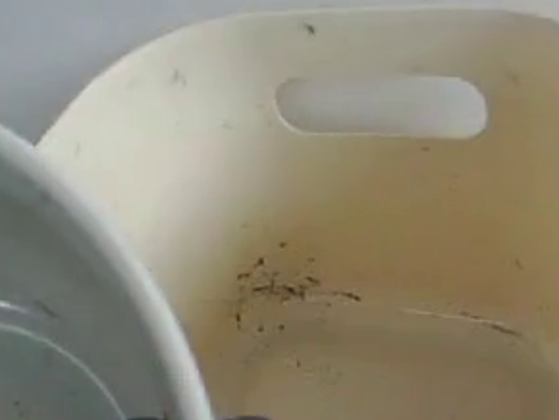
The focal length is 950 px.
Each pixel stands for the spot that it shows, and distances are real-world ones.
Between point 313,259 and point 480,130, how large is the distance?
0.103 metres

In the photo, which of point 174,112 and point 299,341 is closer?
point 174,112

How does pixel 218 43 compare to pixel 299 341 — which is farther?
pixel 299 341

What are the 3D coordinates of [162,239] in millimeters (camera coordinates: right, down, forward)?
(-45, 12, 365)

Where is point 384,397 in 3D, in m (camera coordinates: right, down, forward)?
(0.040, 0.073, 0.372)

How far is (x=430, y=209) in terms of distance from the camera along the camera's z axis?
1.183 ft

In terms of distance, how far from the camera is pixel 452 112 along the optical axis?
1.108ft

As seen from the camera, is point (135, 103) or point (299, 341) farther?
point (299, 341)

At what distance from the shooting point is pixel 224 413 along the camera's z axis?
1.264 ft

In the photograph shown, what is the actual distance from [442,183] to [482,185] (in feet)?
0.051

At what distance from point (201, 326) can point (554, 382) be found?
139 mm

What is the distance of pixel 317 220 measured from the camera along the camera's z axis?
38.7 centimetres

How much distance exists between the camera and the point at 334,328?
40.4 centimetres

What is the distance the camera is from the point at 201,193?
372mm

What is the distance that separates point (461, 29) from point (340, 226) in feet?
0.347

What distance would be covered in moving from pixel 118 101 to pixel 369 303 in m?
0.142

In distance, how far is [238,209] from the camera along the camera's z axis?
384 millimetres

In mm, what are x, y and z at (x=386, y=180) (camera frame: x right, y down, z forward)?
(40, -11, 361)

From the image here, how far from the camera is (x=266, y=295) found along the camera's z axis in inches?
16.31

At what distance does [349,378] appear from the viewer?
0.384 meters

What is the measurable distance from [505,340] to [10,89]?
0.768 ft
